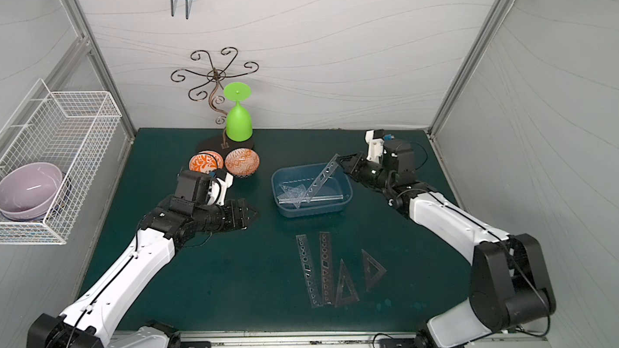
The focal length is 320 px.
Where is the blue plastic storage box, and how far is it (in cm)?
(312, 189), 91.0 cm
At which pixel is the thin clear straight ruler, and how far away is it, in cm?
(296, 199), 102.4 cm
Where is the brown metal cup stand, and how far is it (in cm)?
(221, 143), 115.5 cm
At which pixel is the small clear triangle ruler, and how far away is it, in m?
(373, 270), 0.893 m
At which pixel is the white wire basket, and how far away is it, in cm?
(59, 141), 77.0 cm
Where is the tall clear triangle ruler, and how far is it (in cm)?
(347, 294), 85.0 cm
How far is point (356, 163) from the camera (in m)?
0.782
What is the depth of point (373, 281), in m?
0.872
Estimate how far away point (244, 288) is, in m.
0.863
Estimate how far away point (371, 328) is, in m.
0.803
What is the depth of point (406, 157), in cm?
68.3
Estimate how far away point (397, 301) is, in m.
0.839
